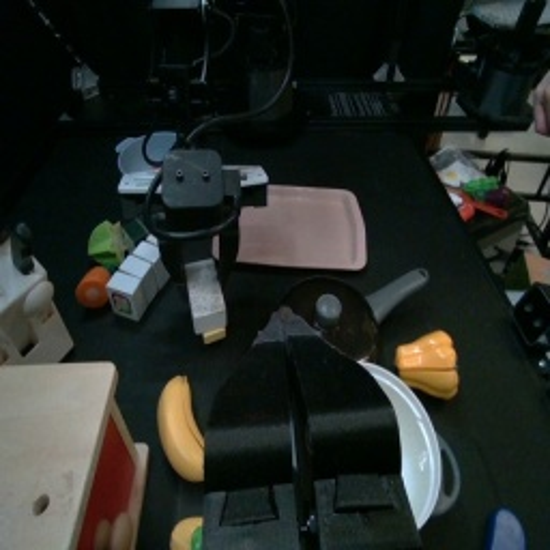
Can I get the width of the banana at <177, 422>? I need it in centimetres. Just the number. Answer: 3.5
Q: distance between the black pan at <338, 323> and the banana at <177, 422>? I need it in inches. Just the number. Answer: 6.8
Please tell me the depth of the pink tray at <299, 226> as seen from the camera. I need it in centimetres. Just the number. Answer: 50.2
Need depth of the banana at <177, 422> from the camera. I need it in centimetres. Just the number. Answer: 30.2
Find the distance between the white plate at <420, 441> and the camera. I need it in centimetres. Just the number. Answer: 27.5
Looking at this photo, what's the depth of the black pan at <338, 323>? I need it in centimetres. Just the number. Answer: 35.3
